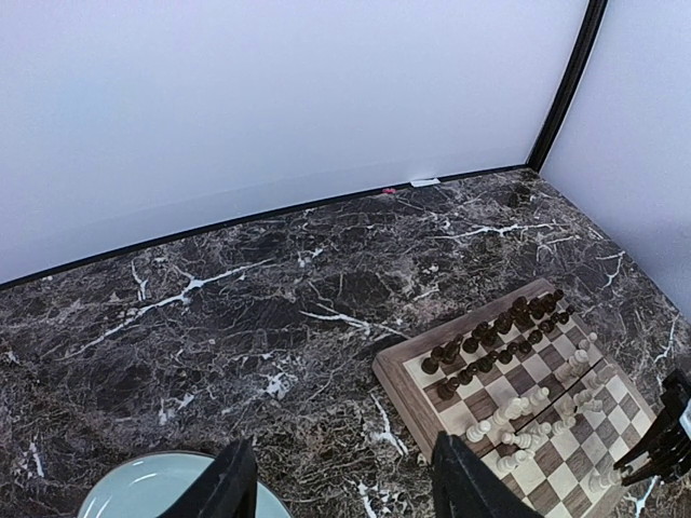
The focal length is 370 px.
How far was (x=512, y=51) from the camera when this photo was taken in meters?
0.549

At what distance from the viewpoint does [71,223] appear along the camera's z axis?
0.402 meters

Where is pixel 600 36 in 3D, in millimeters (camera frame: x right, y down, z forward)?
(575, -488, 557)

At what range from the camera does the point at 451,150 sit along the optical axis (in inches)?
26.15

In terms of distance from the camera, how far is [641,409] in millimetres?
326

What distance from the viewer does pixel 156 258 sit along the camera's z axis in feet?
1.449

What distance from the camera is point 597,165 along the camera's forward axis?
0.677 meters

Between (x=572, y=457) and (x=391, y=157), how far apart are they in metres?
0.513

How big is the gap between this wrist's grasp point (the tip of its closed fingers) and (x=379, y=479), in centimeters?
24.9

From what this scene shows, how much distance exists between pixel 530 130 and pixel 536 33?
24.8cm

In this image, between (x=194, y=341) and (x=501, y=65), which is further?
(x=501, y=65)

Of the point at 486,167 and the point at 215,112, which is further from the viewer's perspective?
the point at 486,167

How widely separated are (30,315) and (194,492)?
1.480 feet

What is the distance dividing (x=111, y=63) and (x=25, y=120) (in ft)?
0.390

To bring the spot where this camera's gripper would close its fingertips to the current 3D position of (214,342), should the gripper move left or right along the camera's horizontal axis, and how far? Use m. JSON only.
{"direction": "left", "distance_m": 0.131}

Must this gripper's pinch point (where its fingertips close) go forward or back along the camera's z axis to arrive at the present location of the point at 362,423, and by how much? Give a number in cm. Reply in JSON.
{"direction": "forward", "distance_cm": 23.9}

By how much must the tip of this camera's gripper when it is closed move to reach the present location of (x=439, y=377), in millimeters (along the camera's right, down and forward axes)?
(101, 62, 255)

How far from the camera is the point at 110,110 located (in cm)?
34.1

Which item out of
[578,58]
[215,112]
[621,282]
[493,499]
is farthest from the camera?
[578,58]

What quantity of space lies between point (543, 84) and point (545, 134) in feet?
0.475

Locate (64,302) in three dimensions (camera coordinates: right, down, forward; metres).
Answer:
(-0.336, 0.052, 0.372)

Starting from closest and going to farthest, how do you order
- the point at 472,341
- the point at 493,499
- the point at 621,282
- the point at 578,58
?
the point at 493,499, the point at 472,341, the point at 621,282, the point at 578,58

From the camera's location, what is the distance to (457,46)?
0.498m

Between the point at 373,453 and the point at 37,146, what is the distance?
0.487 meters

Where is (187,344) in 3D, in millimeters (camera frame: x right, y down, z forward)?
(-157, 89, 365)

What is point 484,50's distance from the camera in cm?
52.4

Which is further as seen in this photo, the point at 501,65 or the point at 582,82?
the point at 582,82
